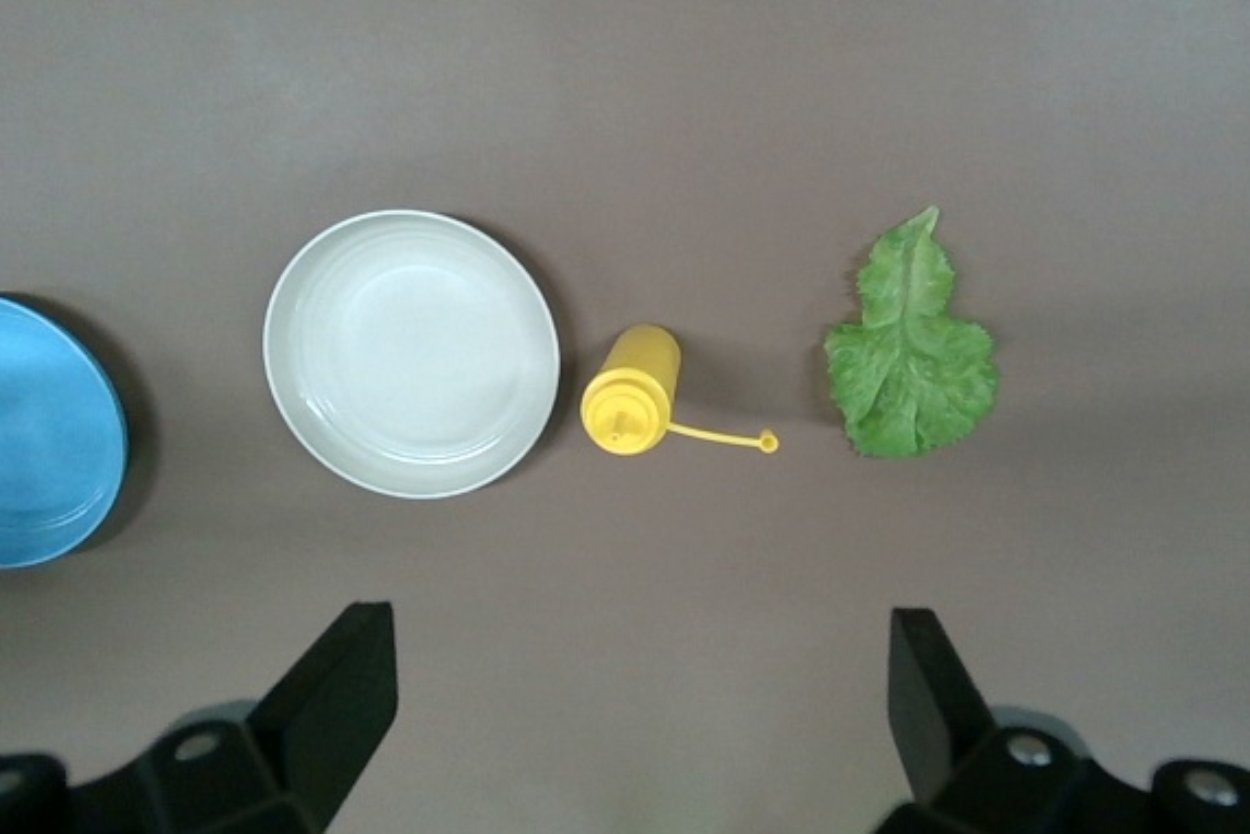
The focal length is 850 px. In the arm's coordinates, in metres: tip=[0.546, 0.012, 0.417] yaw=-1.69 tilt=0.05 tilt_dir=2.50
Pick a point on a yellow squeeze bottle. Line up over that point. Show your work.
Yellow squeeze bottle: pixel (625, 410)
Going straight down, the gripper lands at: (699, 310)
Error right in the image ~ -0.035 m
Error up in the image ~ -0.029 m
Image right, in the arm's axes = (cos(yaw), sin(yaw)) = (cos(-1.69), sin(-1.69)) = (-0.119, -0.993)
Image up, in the arm's axes = (-sin(yaw), cos(yaw)) = (0.993, -0.119)
Move = error right * image right + error up * image up = -0.035 * (-0.119, -0.993) + (-0.029) * (0.993, -0.119) = (-0.025, 0.038) m
New position = tip + move = (0.546, 0.012) + (-0.025, 0.038) = (0.521, 0.050) m
Distance to move = sqrt((-0.025)**2 + 0.038**2) = 0.045 m
Lined up to begin with (within 0.02 m)? 0.045 >= 0.02, so no
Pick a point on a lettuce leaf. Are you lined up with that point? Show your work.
Lettuce leaf: pixel (911, 373)
Going straight down, the gripper lands at: (699, 310)
Error right in the image ~ 0.143 m
Error up in the image ~ -0.042 m
Image right, in the arm's axes = (cos(yaw), sin(yaw)) = (cos(-1.69), sin(-1.69)) = (-0.119, -0.993)
Image up, in the arm's axes = (-sin(yaw), cos(yaw)) = (0.993, -0.119)
Move = error right * image right + error up * image up = 0.143 * (-0.119, -0.993) + (-0.042) * (0.993, -0.119) = (-0.059, -0.137) m
New position = tip + move = (0.546, 0.012) + (-0.059, -0.137) = (0.487, -0.125) m
Distance to move = sqrt((-0.059)**2 + (-0.137)**2) = 0.149 m
Lined up (within 0.02 m)? 0.149 >= 0.02, so no
